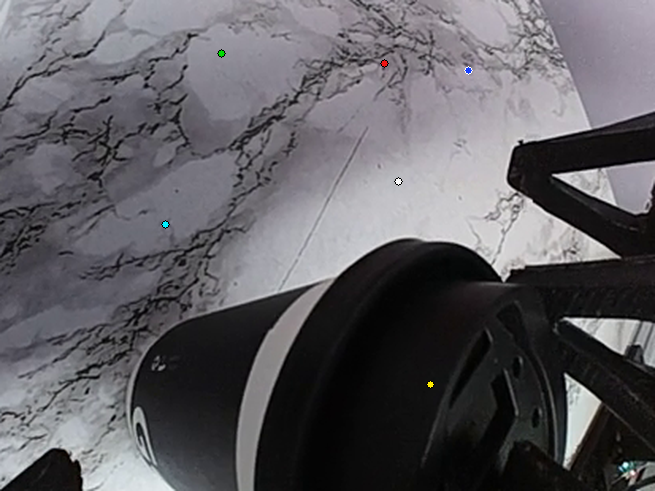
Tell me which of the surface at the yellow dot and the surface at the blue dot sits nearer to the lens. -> surface at the yellow dot
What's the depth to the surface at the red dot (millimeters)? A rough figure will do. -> 286
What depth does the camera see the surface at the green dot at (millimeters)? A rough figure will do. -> 216
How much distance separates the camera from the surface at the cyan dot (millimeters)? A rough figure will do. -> 190
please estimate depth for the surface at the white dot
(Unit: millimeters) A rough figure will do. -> 278
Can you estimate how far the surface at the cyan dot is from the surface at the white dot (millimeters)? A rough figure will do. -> 133
